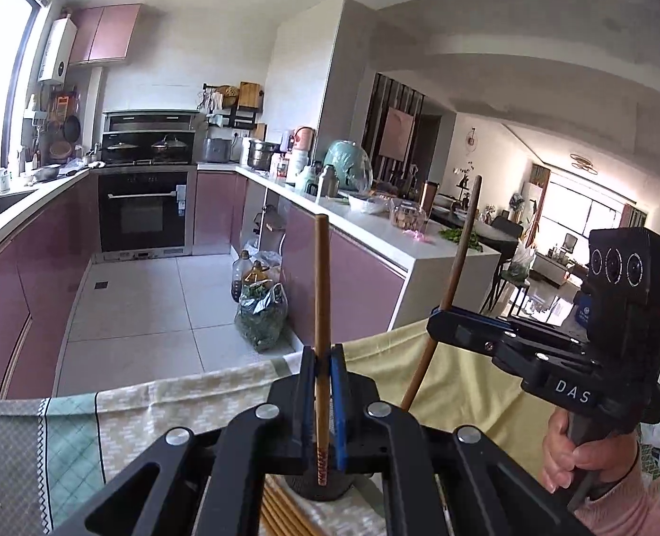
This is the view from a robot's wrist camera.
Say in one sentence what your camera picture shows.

A black gripper holds a wooden stick upright over a dark round holder on a cloth-covered surface, with a kitchen behind it.

What's the z-distance of the oven seen at (143, 210) from the camera?

1.92m

Check whether the point seen at (212, 313) lies at a greater depth than the counter seen at (380, 228). (yes/no)

yes

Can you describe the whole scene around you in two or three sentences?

In front of me is a surface covered with patterned and yellow cloths, where my black jaws hold a wooden stick and a hand at the right works another gripper holding a second stick. Beyond it is a kitchen with purple cabinets, white counters, a built-in oven and a pale tiled floor with bags and bottles on it. To the right the room opens into a living area with a bright window.

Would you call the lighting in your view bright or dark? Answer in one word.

Bright

